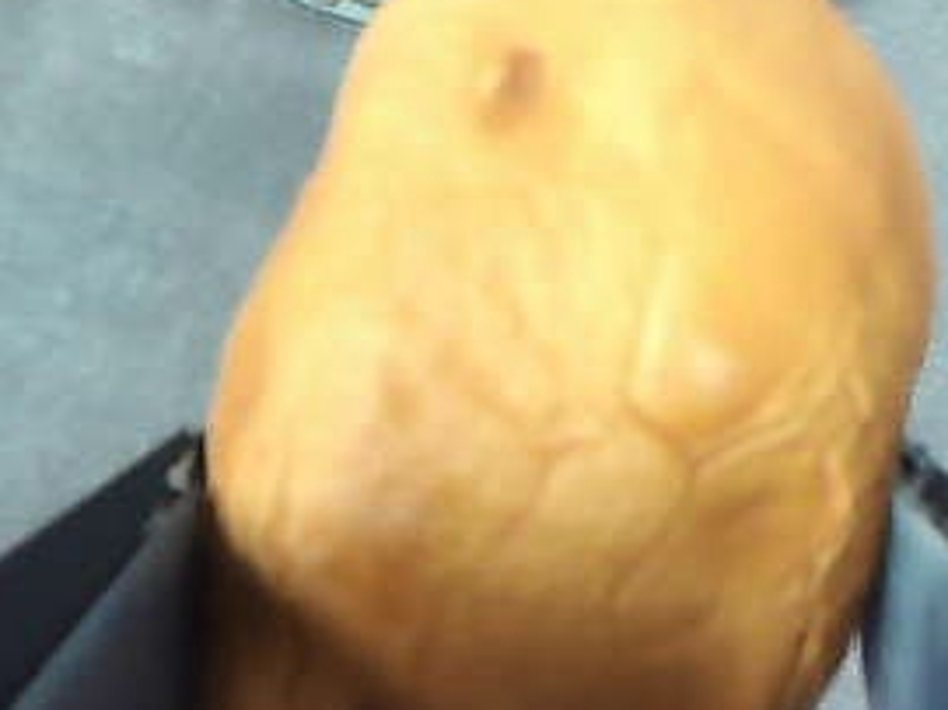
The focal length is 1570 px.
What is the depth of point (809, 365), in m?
0.104
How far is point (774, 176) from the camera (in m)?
0.106
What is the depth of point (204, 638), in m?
0.119
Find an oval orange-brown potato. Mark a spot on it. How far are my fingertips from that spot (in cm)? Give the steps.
Where the fingertips would meet: pixel (568, 544), depth ≈ 12.3 cm
Oval orange-brown potato: pixel (578, 344), depth ≈ 10.2 cm
Ahead = object depth - fingertip depth = 10.2 - 12.3 = -2.1 cm
Right of the fingertips ≈ 0.0 cm
Down from the fingertips ≈ -1.8 cm
Total distance = √(ahead² + right² + down²) = √((-2.1)² + 0.0² + (-1.8)²) = 2.8 cm
